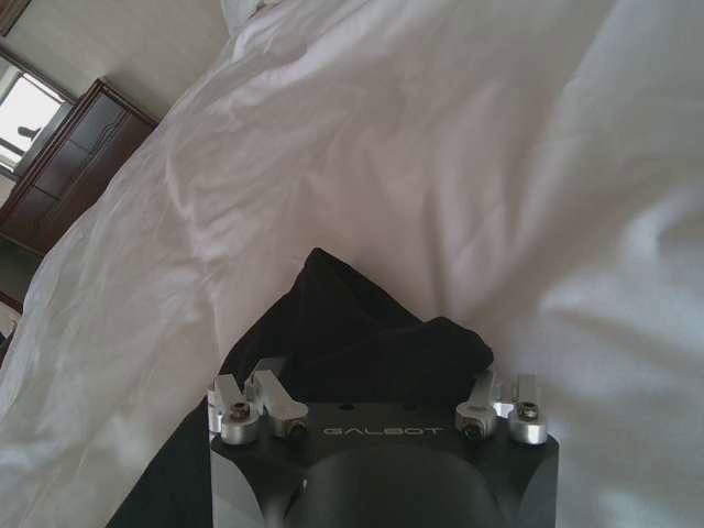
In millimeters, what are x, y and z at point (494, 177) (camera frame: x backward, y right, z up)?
(-216, 74, 45)

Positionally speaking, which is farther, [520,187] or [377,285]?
[377,285]

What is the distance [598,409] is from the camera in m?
0.152

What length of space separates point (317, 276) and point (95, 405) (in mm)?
348

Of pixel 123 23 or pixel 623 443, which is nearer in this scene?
pixel 623 443

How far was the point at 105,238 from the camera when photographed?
893 mm

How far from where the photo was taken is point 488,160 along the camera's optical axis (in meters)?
0.224

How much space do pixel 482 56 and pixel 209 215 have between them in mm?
363

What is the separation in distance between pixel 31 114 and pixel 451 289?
348.7cm

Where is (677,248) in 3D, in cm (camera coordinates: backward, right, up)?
(-14.4, 11.1, 0.6)

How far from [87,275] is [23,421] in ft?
1.095

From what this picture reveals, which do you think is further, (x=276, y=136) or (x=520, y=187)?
(x=276, y=136)

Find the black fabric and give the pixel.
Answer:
[352, 331]

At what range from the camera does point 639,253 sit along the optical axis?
154 mm

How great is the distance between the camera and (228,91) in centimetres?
73.2

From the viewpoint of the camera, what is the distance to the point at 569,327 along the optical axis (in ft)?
0.534

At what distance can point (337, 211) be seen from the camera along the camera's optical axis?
317 millimetres

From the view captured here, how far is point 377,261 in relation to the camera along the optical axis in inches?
10.22
